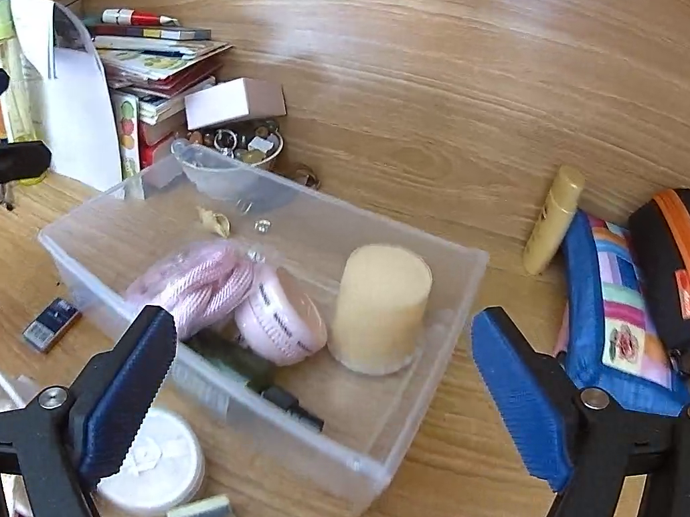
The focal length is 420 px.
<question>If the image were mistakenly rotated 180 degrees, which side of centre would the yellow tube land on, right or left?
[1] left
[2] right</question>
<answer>1</answer>
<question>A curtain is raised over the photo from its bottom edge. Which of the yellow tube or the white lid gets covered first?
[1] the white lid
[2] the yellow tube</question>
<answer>1</answer>
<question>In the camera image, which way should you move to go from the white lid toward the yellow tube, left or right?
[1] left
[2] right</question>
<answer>2</answer>
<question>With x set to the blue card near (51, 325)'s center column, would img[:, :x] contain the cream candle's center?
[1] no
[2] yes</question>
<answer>1</answer>
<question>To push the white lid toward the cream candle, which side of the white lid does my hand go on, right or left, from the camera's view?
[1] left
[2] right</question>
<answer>1</answer>
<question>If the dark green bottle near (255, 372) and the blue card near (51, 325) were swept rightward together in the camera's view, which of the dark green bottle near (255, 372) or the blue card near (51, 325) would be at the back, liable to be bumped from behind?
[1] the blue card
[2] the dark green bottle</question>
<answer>1</answer>
